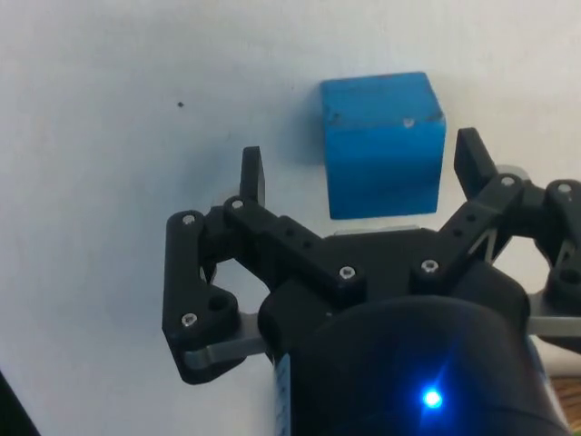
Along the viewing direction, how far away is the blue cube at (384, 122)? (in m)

0.232 m

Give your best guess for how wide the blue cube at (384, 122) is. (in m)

0.050 m

